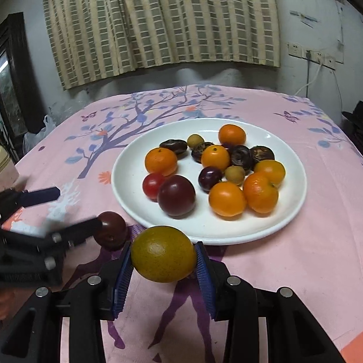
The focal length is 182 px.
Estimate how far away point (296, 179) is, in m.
0.180
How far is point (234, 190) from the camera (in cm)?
16.8
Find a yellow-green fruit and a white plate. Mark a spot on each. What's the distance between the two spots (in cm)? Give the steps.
Yellow-green fruit: pixel (163, 258), depth ≈ 10.3 cm
White plate: pixel (290, 218), depth ≈ 13.7 cm
Offset in the image plane ≈ 11.7 cm
Depth offset = 13.7 - 10.3 = 3.4 cm
Distance = sqrt(offset in the image plane^2 + depth offset^2) = sqrt(11.7^2 + 3.4^2) = 12.2 cm
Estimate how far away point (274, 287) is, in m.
0.128
